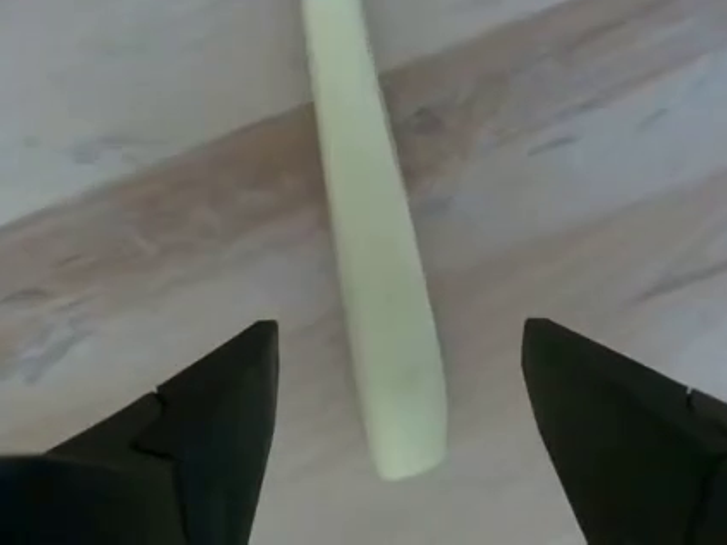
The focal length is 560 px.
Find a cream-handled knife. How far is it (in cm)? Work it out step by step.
Pixel: (368, 253)
Opposite edges: (329, 205), (405, 193)
Span in the image = sqrt((405 - 329)^2 + (205 - 193)^2) = 77 px
Real span: about 1.5 cm
Depth = focal length * real span / span in the image = 560 * 1.5 / 77 = 10.9 cm
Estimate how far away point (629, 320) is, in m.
0.14
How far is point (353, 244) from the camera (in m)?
0.11
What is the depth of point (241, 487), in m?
0.08
